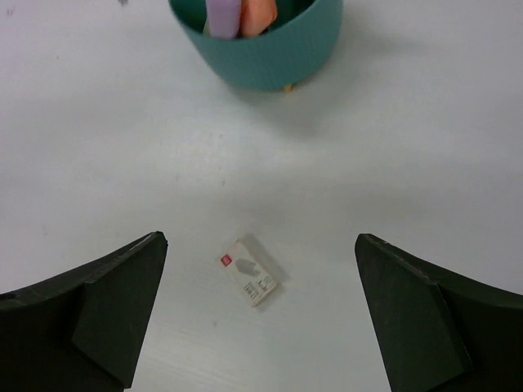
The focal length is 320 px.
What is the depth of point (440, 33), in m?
0.29
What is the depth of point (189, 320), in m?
0.29
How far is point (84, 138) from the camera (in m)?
0.37
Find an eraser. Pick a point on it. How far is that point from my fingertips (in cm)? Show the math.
Where the fingertips would meet: at (258, 239), depth ≈ 14.9 cm
Eraser: at (250, 269), depth ≈ 27.4 cm
Forward = object depth − fingertip depth = 27.4 − 14.9 = 12.5 cm
Right of the fingertips ≈ -0.7 cm
Down from the fingertips ≈ 4.3 cm
Straight-line distance = √(forward² + right² + down²) = √(12.5² + (-0.7)² + 4.3²) = 13.2 cm
